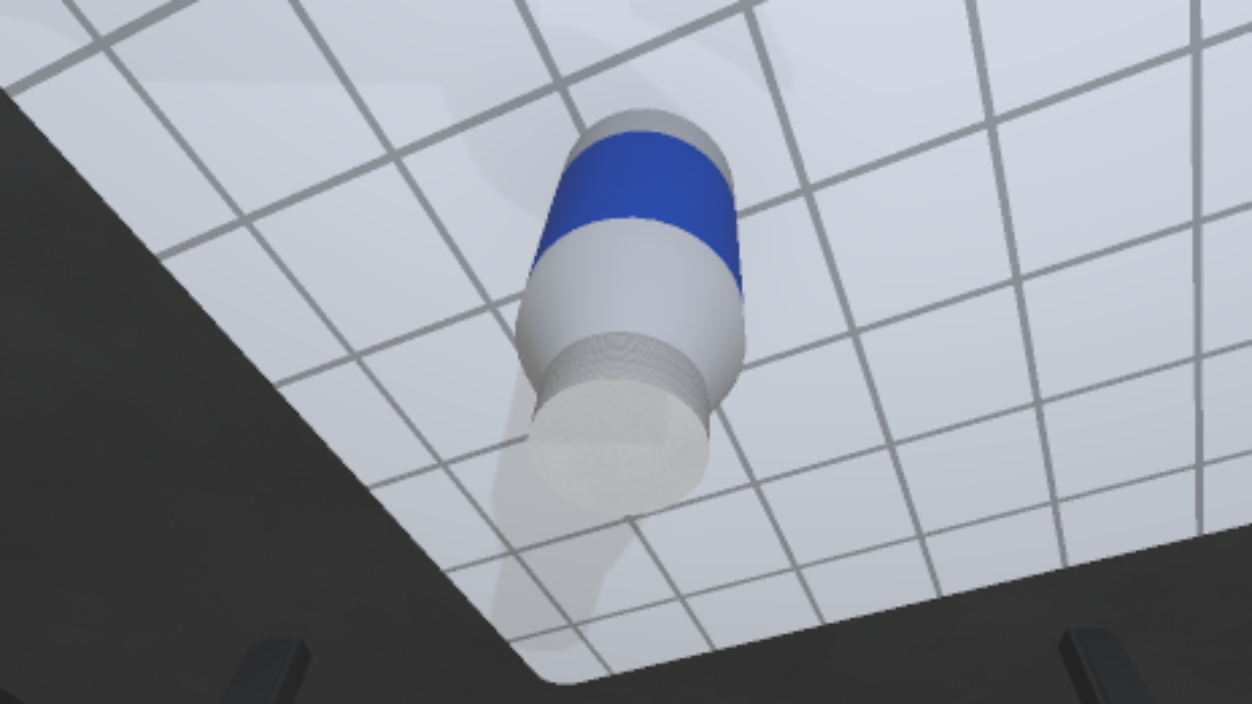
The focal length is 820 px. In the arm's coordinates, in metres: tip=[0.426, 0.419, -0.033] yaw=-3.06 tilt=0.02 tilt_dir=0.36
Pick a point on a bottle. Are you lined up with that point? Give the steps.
Bottle: at (632, 314)
Where the gripper would land: (689, 475)
Error right in the image ≈ -0.009 m
Error up in the image ≈ 0.021 m
Image right, in the arm's axes = (cos(yaw), sin(yaw)) = (cos(-3.06), sin(-3.06)) = (-0.997, -0.082)
Image up, in the arm's axes = (-sin(yaw), cos(yaw)) = (0.082, -0.997)
Move = error right × image right + error up × image up = -0.009 × (-0.997, -0.082) + 0.021 × (0.082, -0.997) = (0.011, -0.020) m
Goal = tip + move = (0.426, 0.419) + (0.011, -0.020) = (0.437, 0.399) m
Distance to move = √(0.011² + (-0.020)²) = 0.023 m
Lined up (within 0.02 m)? 0.023 ≥ 0.02, so no
